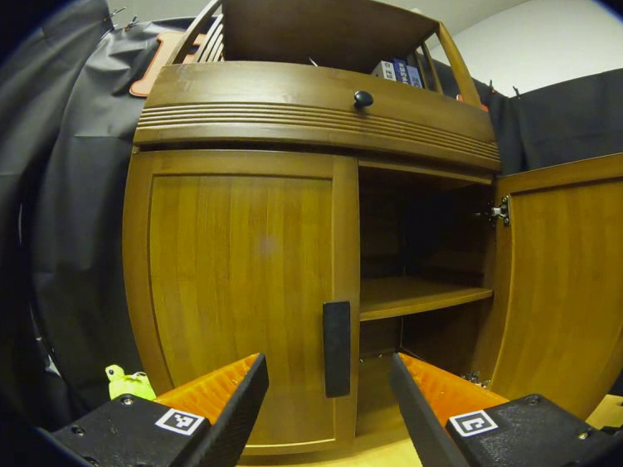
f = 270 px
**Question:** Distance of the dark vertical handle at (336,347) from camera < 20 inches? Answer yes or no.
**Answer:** yes

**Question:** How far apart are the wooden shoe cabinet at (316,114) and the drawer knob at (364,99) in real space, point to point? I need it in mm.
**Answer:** 64

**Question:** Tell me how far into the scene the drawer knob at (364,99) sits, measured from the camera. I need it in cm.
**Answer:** 28.3

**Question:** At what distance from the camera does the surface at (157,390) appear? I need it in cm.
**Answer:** 23.7

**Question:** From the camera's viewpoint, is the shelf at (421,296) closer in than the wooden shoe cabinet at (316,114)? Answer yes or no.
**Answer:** no

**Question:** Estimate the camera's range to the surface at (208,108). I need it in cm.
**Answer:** 26.1

